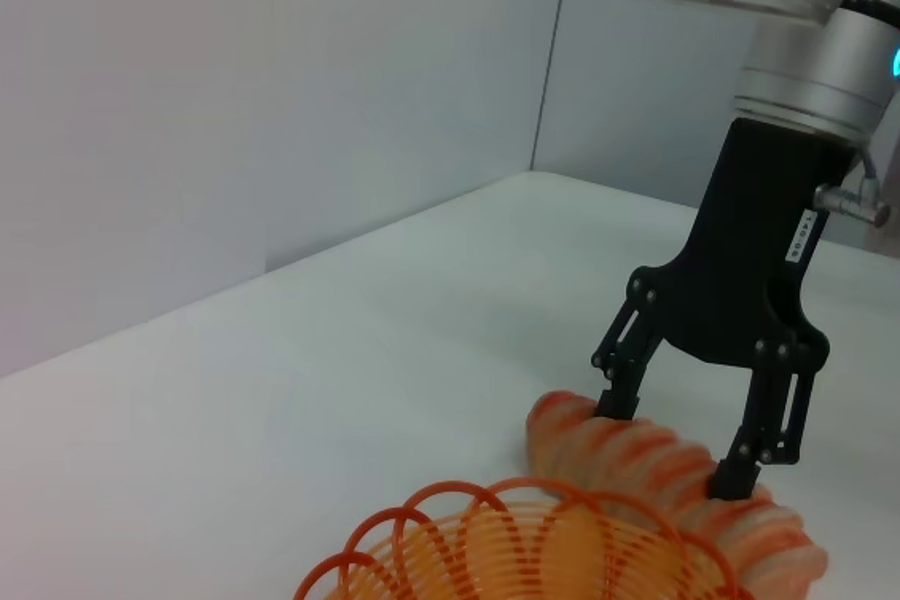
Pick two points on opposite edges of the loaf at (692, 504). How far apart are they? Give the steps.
Real size: about 13.0 cm
Edges: (533, 410), (817, 579)
Size in the image = sqrt((817 - 533)^2 + (579 - 410)^2) = 330 px
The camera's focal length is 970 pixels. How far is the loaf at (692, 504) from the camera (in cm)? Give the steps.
Depth = focal length * real size / size in the image = 970 * 13.0 / 330 = 38.2 cm
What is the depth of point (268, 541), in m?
0.372
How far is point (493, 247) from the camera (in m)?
0.694
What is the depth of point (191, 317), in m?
0.541
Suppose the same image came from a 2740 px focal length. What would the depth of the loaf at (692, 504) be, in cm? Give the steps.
Depth = focal length * real size / size in the image = 2740 * 13.0 / 330 = 107.9 cm
